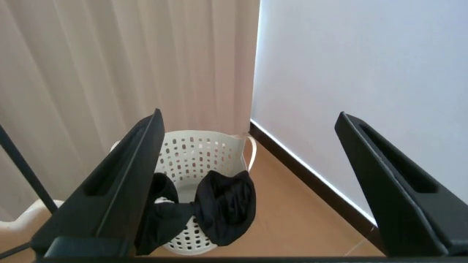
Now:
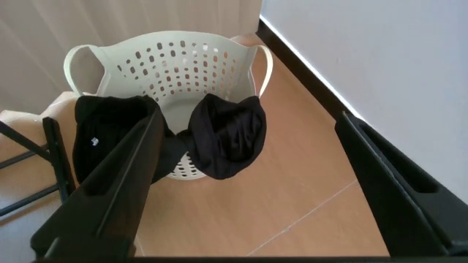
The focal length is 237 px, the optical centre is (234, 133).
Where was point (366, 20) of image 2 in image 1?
[324, 118]
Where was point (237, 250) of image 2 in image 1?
out of view
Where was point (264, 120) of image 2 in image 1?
[252, 188]
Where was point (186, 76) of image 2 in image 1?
[193, 164]
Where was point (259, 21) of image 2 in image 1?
[250, 123]
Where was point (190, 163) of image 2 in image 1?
[195, 231]
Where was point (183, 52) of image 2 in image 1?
[192, 146]
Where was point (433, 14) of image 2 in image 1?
[362, 112]
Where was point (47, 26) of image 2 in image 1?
[96, 130]
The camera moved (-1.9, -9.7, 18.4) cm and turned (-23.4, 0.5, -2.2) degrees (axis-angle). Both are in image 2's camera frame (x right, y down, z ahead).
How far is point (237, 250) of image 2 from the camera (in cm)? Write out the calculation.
Same point in image 1: out of view, so can't triangulate
Depth by eye ≈ 70.3 cm
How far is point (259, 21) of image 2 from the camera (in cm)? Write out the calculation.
Same point in image 1: (250, 123)
Lens distortion: small
Without the rotation = (250, 123) rotated by (23.4, -0.5, 2.2) degrees = (252, 19)
Parallax in x = 252 - 259 = -7 px, too small to triangulate
Depth by eye ≈ 111.8 cm
